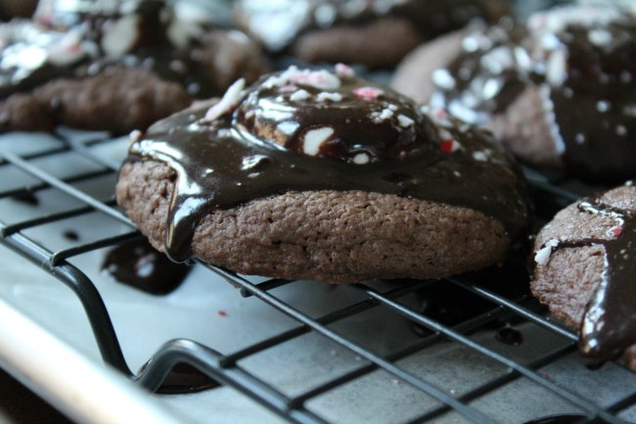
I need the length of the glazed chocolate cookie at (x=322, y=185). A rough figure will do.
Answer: 6 centimeters
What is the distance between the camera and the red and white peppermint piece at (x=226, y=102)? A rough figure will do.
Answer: 21 centimeters
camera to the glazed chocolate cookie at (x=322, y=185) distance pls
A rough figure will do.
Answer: 20 centimeters
